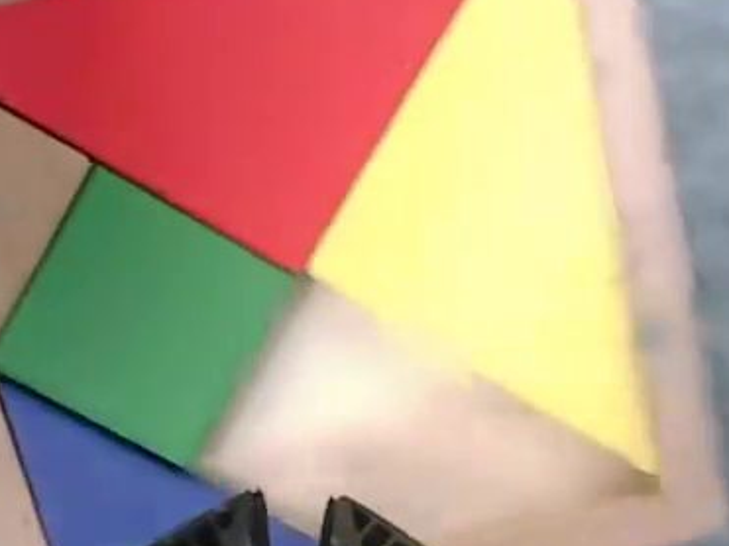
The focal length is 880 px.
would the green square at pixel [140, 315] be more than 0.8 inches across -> Yep.
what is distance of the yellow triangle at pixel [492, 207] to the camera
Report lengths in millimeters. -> 140 millimeters.
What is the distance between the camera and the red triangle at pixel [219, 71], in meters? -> 0.132 meters.
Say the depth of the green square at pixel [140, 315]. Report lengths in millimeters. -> 137 millimeters.
